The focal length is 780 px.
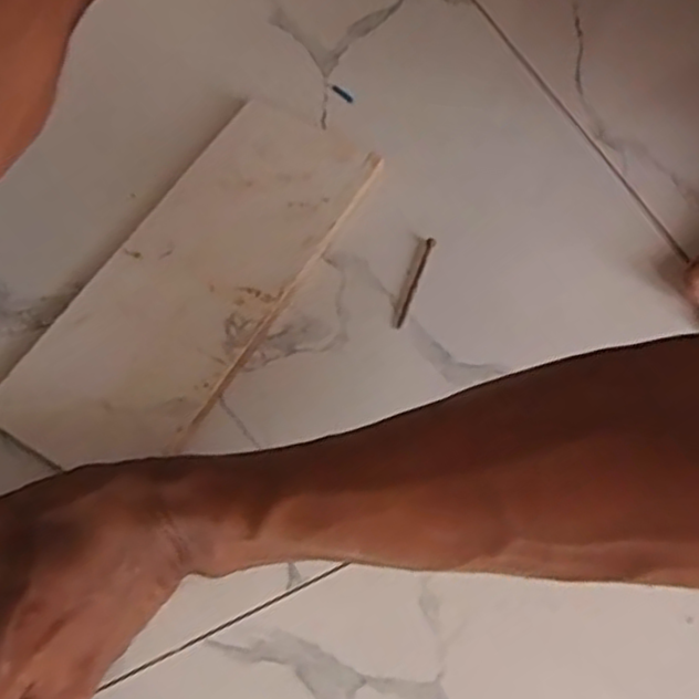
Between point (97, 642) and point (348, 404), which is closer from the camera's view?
point (97, 642)

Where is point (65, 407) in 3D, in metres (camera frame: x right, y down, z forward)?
(-0.132, 0.027, 0.363)

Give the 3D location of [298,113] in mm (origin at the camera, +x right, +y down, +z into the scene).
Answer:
(-30, -137, 449)

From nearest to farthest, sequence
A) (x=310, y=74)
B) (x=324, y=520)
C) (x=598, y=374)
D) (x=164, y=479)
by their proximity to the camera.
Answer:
(x=598, y=374), (x=324, y=520), (x=164, y=479), (x=310, y=74)

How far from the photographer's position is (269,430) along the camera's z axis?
37.3 cm

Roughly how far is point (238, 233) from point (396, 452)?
0.588ft

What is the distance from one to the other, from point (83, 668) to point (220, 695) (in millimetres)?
69

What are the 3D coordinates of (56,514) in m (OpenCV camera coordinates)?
(-0.108, 0.061, 0.288)

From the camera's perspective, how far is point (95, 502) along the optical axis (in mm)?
293

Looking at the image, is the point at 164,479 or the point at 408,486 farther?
the point at 164,479

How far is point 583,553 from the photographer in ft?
0.773

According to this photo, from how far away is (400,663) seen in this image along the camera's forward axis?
0.323 m

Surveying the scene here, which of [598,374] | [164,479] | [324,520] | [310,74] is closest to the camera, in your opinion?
[598,374]

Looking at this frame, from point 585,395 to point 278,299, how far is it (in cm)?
18.7

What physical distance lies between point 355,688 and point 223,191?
25.3 centimetres

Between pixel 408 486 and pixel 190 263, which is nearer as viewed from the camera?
pixel 408 486

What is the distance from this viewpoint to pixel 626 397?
23.5 centimetres

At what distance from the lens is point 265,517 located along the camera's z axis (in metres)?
0.281

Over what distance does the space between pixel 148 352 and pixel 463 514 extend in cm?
19.1

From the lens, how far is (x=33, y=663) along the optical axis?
255 mm

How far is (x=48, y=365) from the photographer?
1.225 feet

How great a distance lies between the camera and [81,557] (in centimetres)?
27.8

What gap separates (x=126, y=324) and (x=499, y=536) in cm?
22.0
